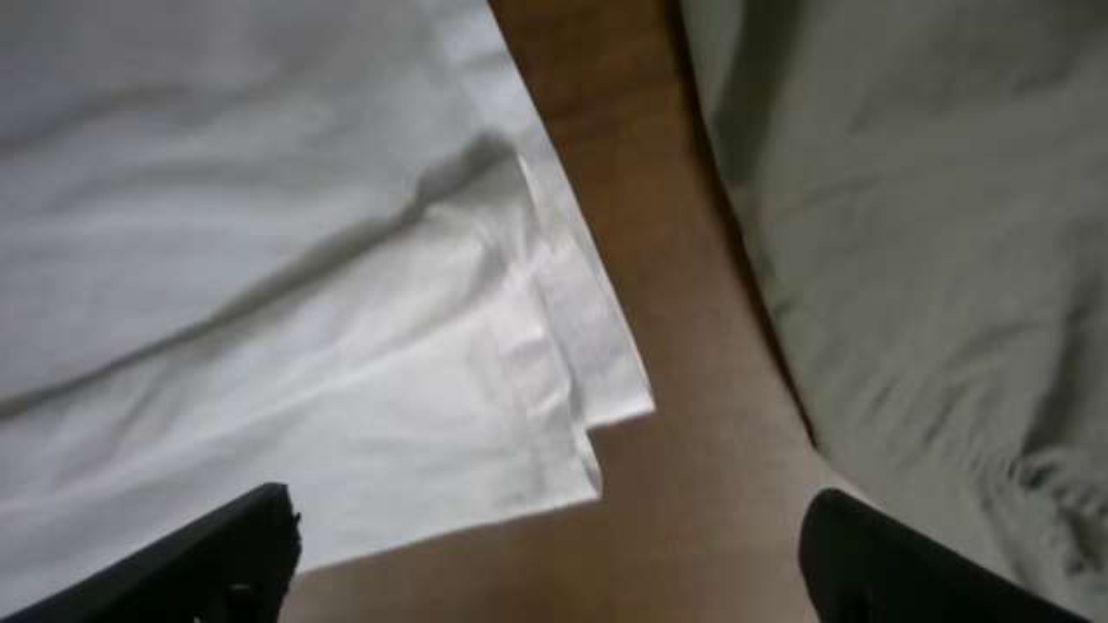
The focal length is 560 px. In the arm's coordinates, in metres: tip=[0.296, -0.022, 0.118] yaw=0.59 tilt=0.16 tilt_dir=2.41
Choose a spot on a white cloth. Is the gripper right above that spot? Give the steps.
White cloth: pixel (333, 327)
Going straight down, the gripper lands at: (563, 310)
Offset right in the image ~ -0.093 m
Offset up in the image ~ -0.009 m
Image right, in the arm's axes = (cos(yaw), sin(yaw)) = (cos(0.59), sin(0.59)) = (0.831, 0.556)
Image up, in the arm's axes = (-sin(yaw), cos(yaw)) = (-0.556, 0.831)
Move = offset right * image right + offset up * image up = -0.093 * (0.831, 0.556) + (-0.009) * (-0.556, 0.831) = (-0.072, -0.059) m
Target = tip + move = (0.296, -0.022) + (-0.072, -0.059) = (0.224, -0.081) m
Length of the move = sqrt((-0.072)**2 + (-0.059)**2) = 0.093 m
Lined up (within 0.02 m)? 0.093 >= 0.02, so no
